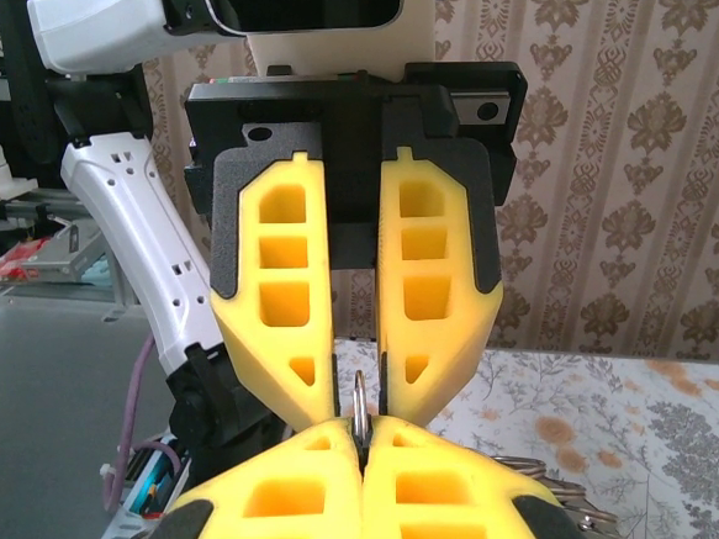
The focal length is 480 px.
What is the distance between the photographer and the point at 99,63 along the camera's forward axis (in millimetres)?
322

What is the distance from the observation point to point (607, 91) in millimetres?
575

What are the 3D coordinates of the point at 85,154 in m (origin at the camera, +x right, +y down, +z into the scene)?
(-0.205, -0.086, 0.354)

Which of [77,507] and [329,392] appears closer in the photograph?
[329,392]

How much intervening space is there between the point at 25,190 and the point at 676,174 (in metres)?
1.323

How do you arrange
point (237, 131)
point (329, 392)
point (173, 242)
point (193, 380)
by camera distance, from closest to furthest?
1. point (329, 392)
2. point (237, 131)
3. point (193, 380)
4. point (173, 242)

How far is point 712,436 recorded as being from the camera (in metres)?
0.510

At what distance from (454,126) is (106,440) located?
1.617ft

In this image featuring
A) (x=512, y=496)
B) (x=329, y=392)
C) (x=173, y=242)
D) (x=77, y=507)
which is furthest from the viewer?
(x=77, y=507)

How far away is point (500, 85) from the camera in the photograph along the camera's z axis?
0.141 m

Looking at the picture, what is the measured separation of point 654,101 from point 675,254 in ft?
0.699

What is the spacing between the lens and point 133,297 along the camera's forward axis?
2.359ft

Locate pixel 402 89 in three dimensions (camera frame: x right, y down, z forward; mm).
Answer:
(12, -49, 131)

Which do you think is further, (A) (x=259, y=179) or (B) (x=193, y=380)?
(B) (x=193, y=380)

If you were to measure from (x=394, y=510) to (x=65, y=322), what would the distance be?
0.742 metres

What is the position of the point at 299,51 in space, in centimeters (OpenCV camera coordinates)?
(-1.8, -6.4, 13.8)

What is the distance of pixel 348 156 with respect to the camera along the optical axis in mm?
138

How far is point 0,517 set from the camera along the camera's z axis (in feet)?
1.310

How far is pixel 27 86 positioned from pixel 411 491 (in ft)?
1.332

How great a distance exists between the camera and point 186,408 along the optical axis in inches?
14.08

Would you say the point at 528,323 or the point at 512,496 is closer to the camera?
the point at 512,496

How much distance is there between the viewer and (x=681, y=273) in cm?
66.6

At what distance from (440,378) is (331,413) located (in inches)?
0.92
